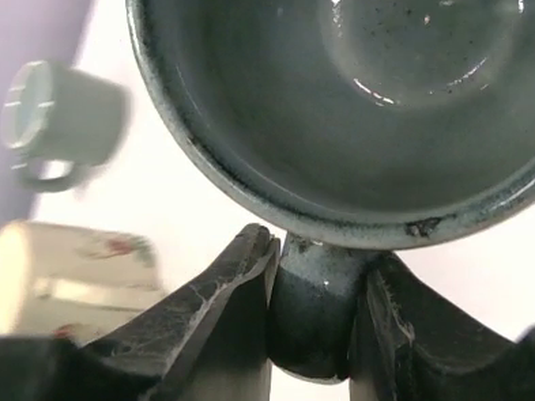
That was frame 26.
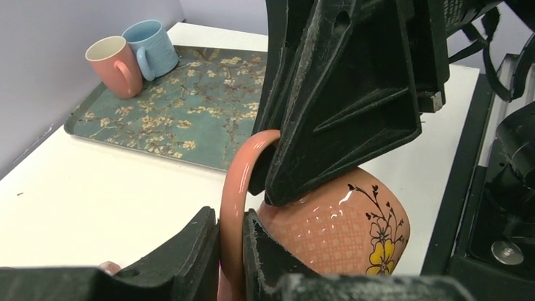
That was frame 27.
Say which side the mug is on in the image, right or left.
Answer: Left.
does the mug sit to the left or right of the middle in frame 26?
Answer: Left.
